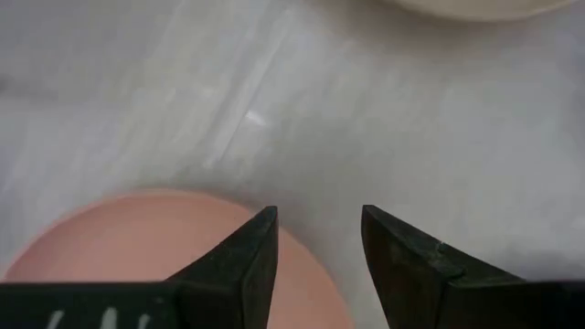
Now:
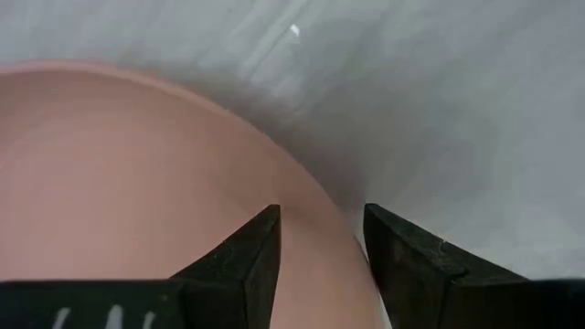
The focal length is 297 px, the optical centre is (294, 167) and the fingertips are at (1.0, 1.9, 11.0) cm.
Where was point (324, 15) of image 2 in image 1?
[273, 99]
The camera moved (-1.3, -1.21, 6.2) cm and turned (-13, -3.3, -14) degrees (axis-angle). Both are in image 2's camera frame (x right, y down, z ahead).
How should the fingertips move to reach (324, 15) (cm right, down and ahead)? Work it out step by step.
In image 1: (273, 99)
Lens distortion: small
Without the rotation = (273, 99) rotated by (13, 3.3, 14) degrees = (316, 22)
Shift in x = 316 - 324 = -8 px, too small to triangulate
Depth ≈ 11.2 cm
Right of the camera = (x - centre x) × depth / focal length = (324 - 294) × 11.2 / 297 = 1.1 cm
Down from the camera = (y - centre y) × depth / focal length = (15 - 167) × 11.2 / 297 = -5.7 cm
Offset = (right, down, depth) - fingertips = (1.1, -5.7, 11.2) - (1.0, 1.9, 11.0) = (0.1, -7.6, 0.2) cm
Between the fingers? no
